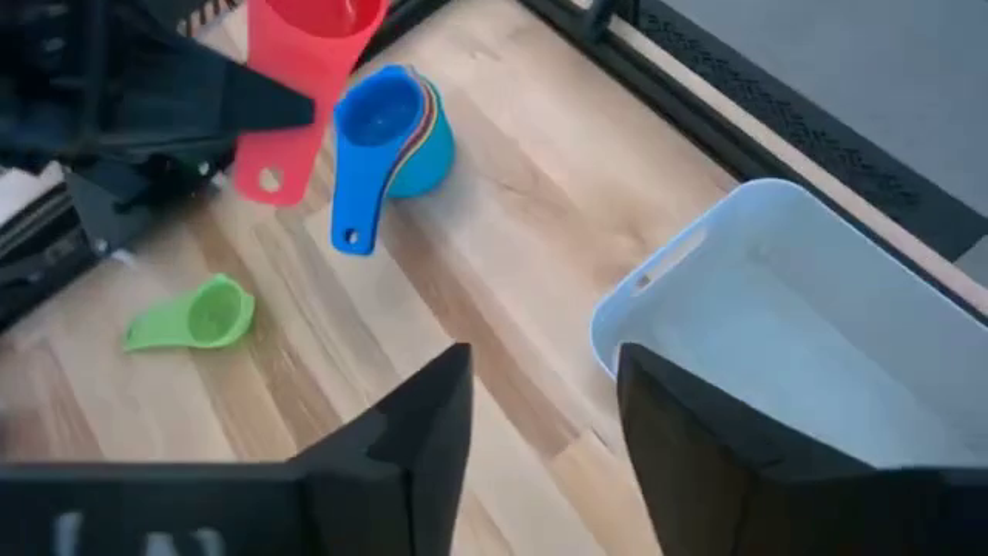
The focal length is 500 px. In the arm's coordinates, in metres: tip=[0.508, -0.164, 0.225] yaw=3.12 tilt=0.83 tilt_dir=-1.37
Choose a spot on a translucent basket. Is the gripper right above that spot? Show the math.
Translucent basket: pixel (835, 340)
Spot straight below the gripper: (603, 461)
Gap right in the image ≈ 0.144 m
Gap up in the image ≈ 0.064 m
Image right, in the arm's axes = (cos(yaw), sin(yaw)) = (cos(3.12), sin(3.12)) = (-1.000, 0.022)
Image up, in the arm's axes = (-sin(yaw), cos(yaw)) = (-0.022, -1.000)
Move = gap right × image right + gap up × image up = 0.144 × (-1.000, 0.022) + 0.064 × (-0.022, -1.000) = (-0.145, -0.061) m
Target = tip + move = (0.508, -0.164) + (-0.145, -0.061) = (0.363, -0.225) m
Length of the move = √((-0.145)² + (-0.061)²) = 0.157 m
Lined up (within 0.02 m)? 0.157 ≥ 0.02, so no
